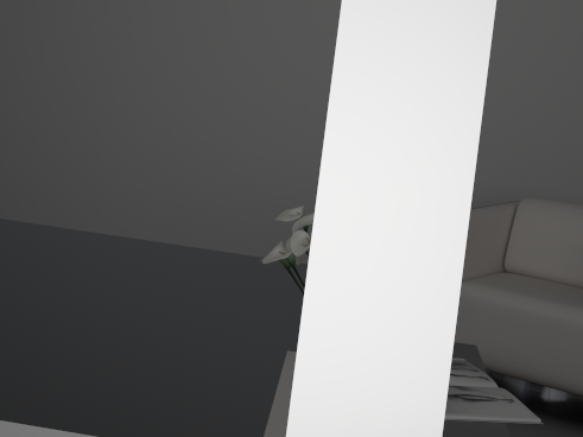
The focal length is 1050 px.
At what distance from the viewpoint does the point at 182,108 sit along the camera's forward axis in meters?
6.31

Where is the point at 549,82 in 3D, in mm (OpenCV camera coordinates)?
(1508, -786, 6055)

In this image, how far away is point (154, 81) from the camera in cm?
631

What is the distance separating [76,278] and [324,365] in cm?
482

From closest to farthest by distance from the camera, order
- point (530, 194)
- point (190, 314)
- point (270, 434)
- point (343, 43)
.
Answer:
point (343, 43) → point (270, 434) → point (190, 314) → point (530, 194)

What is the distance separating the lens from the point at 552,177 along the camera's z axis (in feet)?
20.1

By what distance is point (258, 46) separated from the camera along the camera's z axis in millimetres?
6214

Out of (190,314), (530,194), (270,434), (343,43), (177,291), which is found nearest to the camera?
(343,43)

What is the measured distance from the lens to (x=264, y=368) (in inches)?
165

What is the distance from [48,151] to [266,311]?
2.10 metres

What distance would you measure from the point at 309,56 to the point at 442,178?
18.8 ft

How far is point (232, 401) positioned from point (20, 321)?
1.12 metres

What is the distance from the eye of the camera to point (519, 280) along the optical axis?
15.1ft

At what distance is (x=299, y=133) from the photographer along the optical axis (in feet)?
20.5

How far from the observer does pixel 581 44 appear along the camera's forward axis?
19.7 feet

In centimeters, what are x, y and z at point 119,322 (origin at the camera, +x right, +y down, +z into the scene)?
(-73, 43, 459)

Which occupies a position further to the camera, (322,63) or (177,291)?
(322,63)

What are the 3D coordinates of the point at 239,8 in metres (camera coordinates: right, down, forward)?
(-0.32, -1.25, 6.19)

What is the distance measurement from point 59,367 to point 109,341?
1.35ft

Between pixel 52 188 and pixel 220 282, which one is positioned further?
pixel 52 188

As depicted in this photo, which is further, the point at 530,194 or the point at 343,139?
the point at 530,194

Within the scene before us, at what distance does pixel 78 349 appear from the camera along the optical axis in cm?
414

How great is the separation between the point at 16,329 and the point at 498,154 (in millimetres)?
3059
